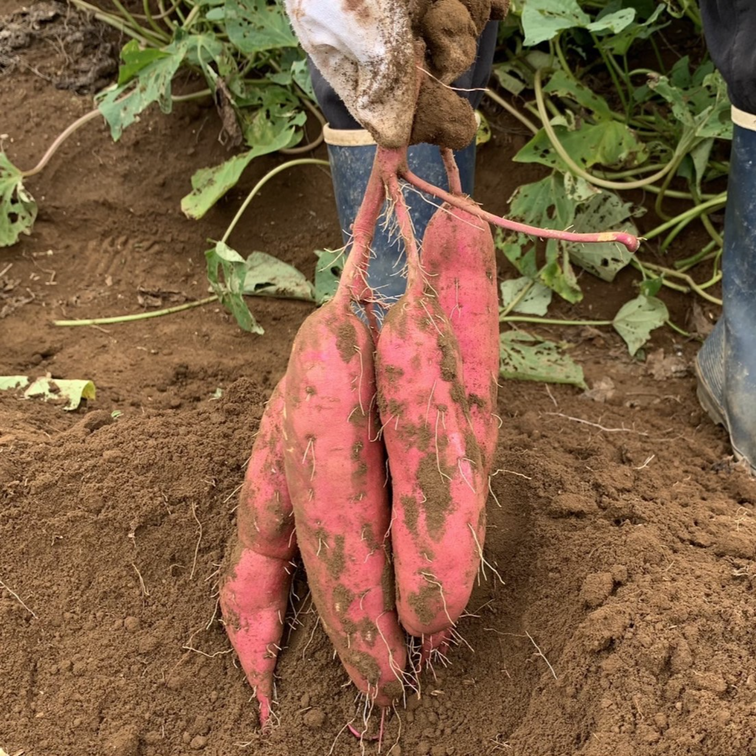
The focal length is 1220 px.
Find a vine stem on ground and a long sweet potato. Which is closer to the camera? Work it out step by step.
Vine stem on ground: at (138, 315), depth ≈ 106.2 cm
Long sweet potato: at (344, 485), depth ≈ 67.2 cm
Comparison: 67.2 < 106.2
Closer to the camera: long sweet potato
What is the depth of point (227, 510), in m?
0.801
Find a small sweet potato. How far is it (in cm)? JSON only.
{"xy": [262, 560], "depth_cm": 74.1}
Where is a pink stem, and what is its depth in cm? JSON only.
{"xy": [512, 224], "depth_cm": 65.8}
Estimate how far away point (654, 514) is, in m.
0.787
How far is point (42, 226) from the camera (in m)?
1.164
